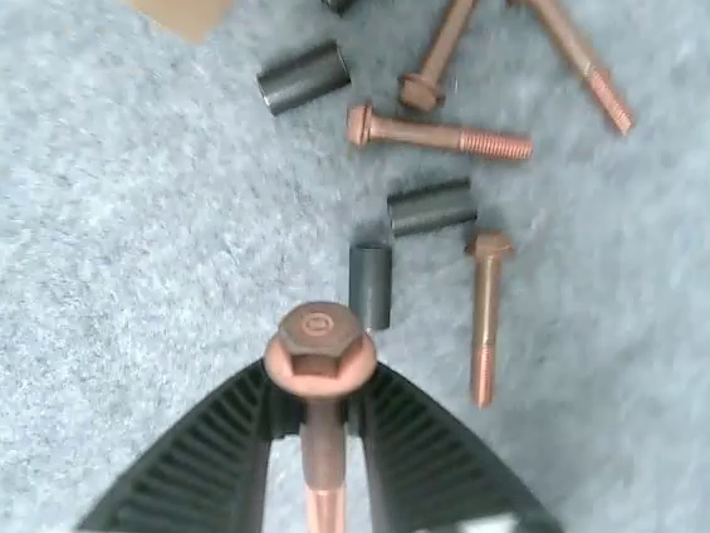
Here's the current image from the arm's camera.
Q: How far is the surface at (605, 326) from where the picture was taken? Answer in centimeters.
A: 24.3
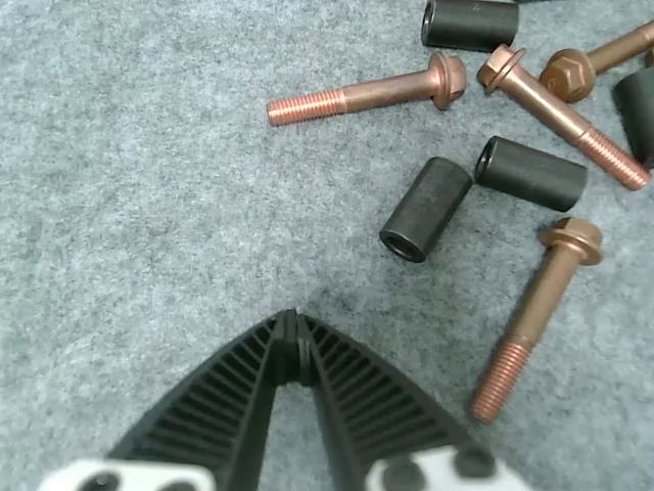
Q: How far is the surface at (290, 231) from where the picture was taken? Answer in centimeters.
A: 16.7
